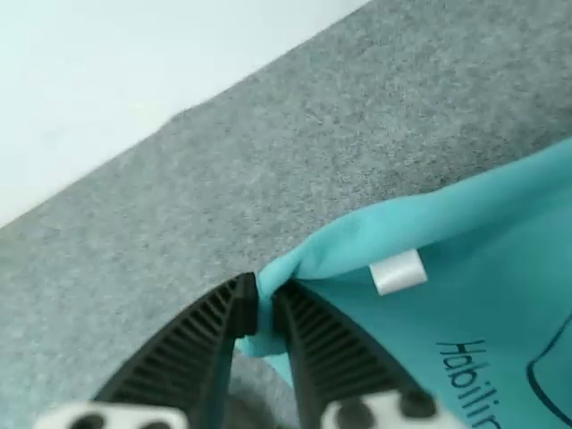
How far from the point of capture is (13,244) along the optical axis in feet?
1.569

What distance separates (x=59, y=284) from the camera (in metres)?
0.418

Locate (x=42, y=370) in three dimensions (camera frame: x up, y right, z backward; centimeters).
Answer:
(-14.8, -23.0, -38.4)

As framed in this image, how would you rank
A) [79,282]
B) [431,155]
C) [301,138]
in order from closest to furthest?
[431,155]
[301,138]
[79,282]

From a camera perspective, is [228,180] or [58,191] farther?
[58,191]

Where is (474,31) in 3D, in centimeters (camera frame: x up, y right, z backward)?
(14.2, 14.7, -31.2)

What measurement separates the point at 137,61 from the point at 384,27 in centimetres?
22.3

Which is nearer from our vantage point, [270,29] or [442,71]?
[442,71]

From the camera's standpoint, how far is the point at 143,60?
36.9 cm

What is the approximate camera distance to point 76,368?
0.367 meters

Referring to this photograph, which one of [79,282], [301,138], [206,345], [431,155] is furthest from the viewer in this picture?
[79,282]

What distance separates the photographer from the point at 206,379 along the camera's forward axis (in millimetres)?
87

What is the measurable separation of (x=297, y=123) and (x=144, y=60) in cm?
15.2

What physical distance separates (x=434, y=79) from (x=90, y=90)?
304 mm

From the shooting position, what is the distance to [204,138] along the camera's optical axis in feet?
1.326

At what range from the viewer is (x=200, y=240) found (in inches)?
14.11

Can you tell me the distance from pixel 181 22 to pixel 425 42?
0.206m

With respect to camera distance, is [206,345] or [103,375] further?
[103,375]

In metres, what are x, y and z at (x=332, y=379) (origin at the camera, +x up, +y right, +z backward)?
(-0.035, 0.010, -0.087)

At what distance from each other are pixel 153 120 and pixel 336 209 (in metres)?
0.236

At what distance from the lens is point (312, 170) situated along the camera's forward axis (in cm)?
33.3

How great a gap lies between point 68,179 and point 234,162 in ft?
0.722

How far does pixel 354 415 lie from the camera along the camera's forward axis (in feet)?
0.238
